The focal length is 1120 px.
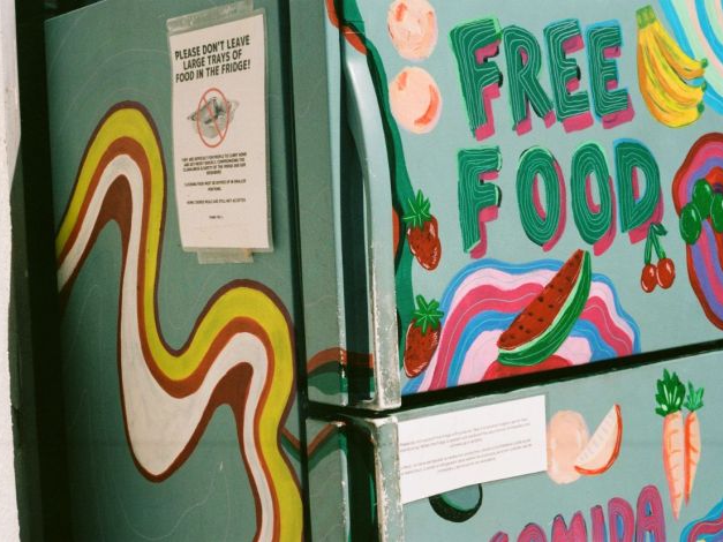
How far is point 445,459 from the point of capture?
2.20 meters

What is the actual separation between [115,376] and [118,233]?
343 millimetres

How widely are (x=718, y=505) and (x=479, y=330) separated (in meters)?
0.97

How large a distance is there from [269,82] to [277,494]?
820 mm

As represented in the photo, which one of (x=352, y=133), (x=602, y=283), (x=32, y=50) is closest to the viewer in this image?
(x=352, y=133)

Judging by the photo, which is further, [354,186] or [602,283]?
[602,283]

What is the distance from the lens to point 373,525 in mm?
2101

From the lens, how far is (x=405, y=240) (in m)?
2.13

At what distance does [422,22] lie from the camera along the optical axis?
2.16 m

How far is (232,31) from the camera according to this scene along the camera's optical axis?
2268 millimetres

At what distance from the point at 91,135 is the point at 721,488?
1780 mm

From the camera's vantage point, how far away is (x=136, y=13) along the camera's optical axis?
2546 millimetres

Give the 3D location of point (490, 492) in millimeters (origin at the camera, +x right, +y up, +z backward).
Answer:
(264, -454, -2288)

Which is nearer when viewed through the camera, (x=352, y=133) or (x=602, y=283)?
(x=352, y=133)

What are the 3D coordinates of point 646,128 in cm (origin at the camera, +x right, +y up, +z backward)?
(66, 33, -258)

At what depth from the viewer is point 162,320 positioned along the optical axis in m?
2.51

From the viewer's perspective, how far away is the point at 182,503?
2.50 meters

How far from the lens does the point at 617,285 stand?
251cm

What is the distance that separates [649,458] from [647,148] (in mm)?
718

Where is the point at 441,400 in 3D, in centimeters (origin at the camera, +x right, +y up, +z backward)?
(16, -26, -223)

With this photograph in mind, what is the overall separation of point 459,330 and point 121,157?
3.05 feet

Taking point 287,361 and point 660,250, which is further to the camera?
point 660,250

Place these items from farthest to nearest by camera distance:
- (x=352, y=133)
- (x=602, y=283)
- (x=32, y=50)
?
(x=32, y=50) → (x=602, y=283) → (x=352, y=133)
